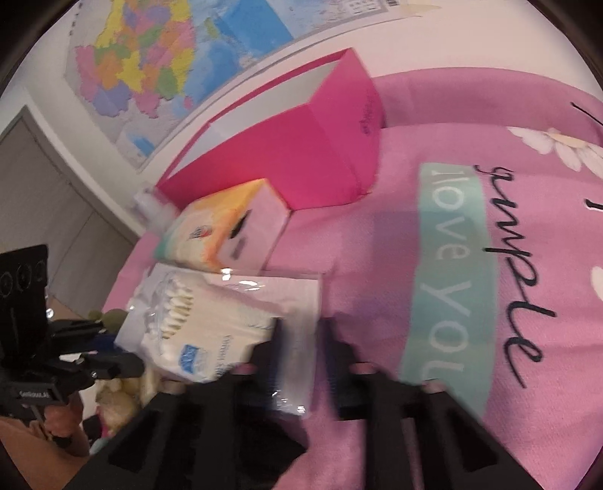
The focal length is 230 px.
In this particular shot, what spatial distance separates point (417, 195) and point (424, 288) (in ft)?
0.240

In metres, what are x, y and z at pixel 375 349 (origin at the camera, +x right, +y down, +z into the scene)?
(0.037, 0.044, 0.109)

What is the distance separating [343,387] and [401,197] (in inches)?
5.45

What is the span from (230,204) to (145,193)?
13.7cm

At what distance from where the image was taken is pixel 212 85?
30.5 centimetres

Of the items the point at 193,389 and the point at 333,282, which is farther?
the point at 333,282

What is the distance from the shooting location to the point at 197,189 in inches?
8.94

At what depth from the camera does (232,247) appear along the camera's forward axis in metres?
0.163

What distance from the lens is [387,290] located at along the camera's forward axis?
0.405 ft

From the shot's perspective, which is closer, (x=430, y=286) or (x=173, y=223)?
(x=430, y=286)

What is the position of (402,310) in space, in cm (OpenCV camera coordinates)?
(5.2, 2.4, 11.2)

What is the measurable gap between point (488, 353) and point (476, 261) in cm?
5.0

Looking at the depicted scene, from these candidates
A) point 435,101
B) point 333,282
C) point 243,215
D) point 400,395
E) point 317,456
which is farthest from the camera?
point 435,101

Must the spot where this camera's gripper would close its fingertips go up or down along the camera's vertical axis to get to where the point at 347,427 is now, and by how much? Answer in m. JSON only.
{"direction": "down", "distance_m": 0.044}

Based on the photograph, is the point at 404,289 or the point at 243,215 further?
the point at 243,215

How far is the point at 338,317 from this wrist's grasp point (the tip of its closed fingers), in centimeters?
2.0

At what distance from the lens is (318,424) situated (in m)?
0.099

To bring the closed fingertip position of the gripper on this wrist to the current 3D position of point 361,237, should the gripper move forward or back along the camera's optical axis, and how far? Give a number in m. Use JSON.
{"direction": "forward", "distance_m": 0.027}

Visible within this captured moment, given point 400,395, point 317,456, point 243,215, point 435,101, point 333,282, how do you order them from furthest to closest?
point 435,101, point 243,215, point 333,282, point 317,456, point 400,395

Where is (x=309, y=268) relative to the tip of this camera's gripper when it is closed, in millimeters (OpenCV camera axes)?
(3, -33, 35)

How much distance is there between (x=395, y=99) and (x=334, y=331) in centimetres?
28.1

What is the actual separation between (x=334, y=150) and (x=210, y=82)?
35.1 centimetres

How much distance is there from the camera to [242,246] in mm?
171

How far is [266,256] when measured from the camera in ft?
0.630

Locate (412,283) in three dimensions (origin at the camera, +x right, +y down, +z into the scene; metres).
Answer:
(0.059, 0.011, 0.117)

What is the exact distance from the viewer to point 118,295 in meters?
0.390

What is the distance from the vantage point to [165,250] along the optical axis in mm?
198
